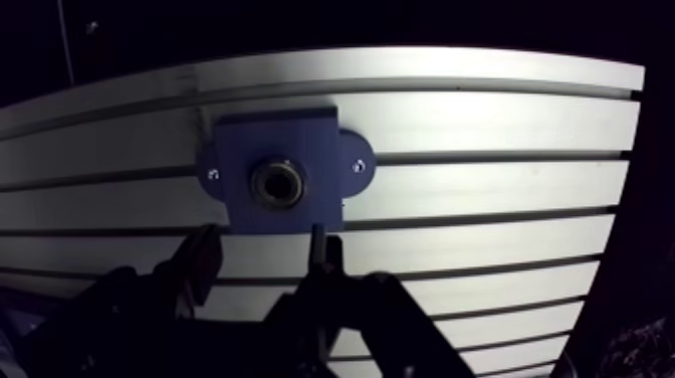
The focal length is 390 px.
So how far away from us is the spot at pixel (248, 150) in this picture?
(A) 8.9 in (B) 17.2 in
(A) 8.9 in
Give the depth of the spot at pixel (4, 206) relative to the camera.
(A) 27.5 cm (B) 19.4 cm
(A) 27.5 cm
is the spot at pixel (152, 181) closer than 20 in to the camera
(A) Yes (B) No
(A) Yes
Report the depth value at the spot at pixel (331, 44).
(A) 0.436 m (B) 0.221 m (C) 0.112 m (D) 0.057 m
(B) 0.221 m
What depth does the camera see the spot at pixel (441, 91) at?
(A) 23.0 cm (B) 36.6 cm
(A) 23.0 cm
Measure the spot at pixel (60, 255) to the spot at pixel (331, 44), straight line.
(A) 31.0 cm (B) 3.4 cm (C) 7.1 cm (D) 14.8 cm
(A) 31.0 cm
